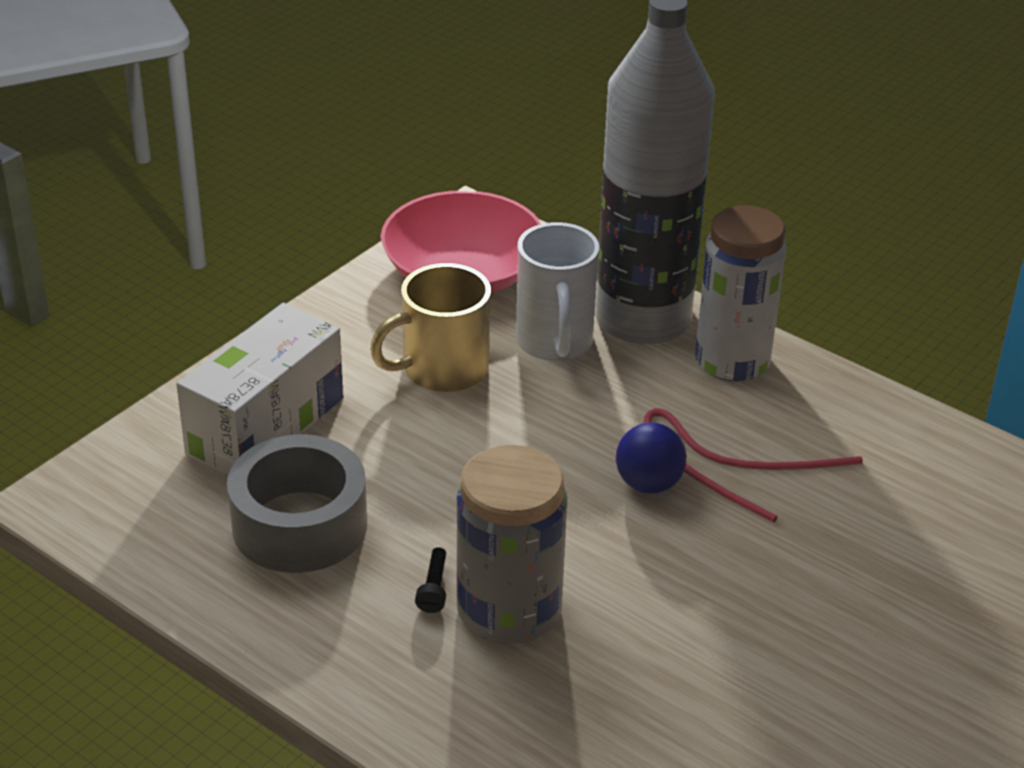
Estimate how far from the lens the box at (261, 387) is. About 1.45 metres.
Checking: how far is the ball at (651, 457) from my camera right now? Its depth is about 1.43 metres.
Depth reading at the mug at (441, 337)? Roughly 1.53 metres.
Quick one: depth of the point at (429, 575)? I'd say 1.37 metres.
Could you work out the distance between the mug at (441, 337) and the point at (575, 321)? The distance is about 0.13 metres.
